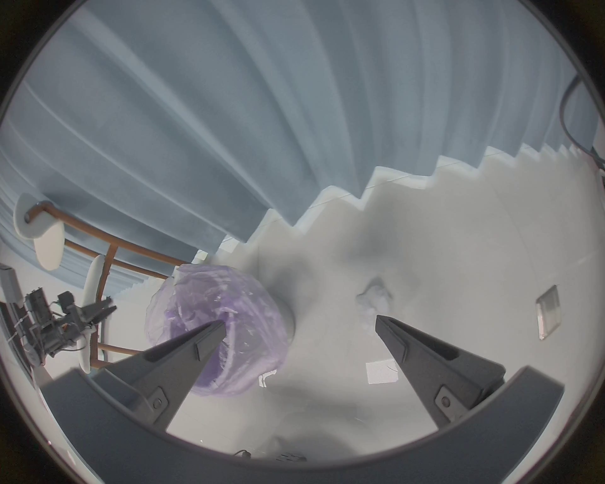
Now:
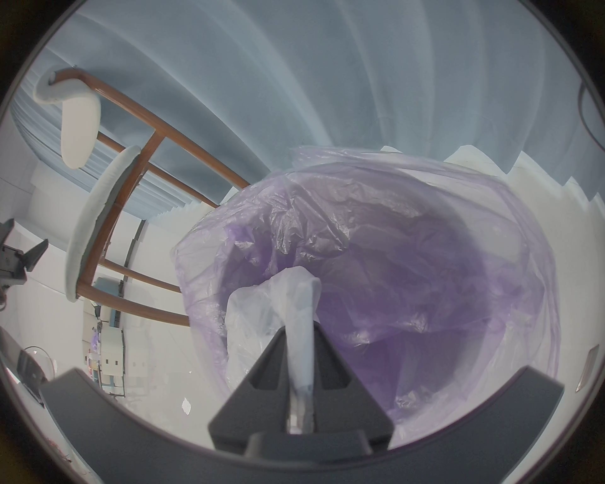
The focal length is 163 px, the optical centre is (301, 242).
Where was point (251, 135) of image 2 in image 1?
[174, 233]
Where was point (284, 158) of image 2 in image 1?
[203, 239]
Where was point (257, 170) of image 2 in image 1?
[189, 250]
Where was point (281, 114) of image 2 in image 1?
[190, 213]
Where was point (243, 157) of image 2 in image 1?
[177, 241]
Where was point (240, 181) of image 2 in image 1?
[179, 262]
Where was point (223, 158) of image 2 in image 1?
[163, 246]
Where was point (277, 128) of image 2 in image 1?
[191, 223]
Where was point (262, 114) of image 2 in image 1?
[177, 218]
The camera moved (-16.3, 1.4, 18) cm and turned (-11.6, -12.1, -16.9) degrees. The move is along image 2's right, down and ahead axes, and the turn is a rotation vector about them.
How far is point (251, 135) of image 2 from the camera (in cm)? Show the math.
Same point in image 1: (174, 233)
Lens distortion: too large to triangulate
Depth by eye ≈ 32.7 cm
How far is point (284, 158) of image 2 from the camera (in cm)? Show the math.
Same point in image 1: (203, 239)
Lens distortion: too large to triangulate
Depth by eye ≈ 40.8 cm
